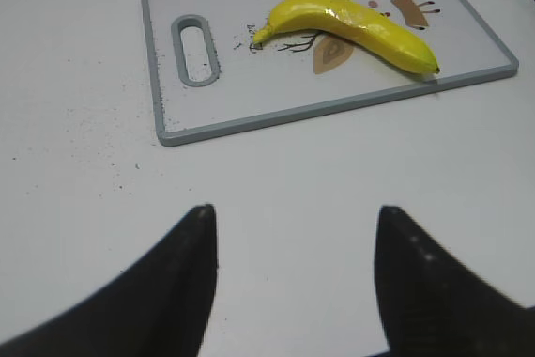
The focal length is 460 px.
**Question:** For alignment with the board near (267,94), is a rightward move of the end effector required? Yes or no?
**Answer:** No.

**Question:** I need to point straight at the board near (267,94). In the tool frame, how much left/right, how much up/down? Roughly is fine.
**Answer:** Left by 2 cm and down by 6 cm.

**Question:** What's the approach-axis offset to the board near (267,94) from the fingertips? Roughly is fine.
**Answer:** 33 cm.

